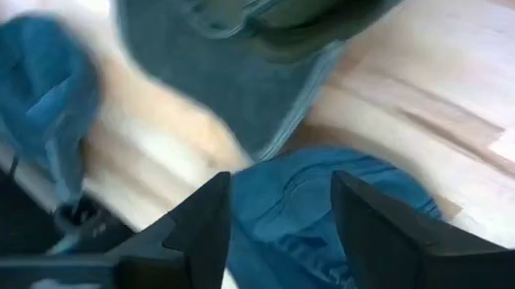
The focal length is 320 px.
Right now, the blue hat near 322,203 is 13.1 cm from the gripper tips.
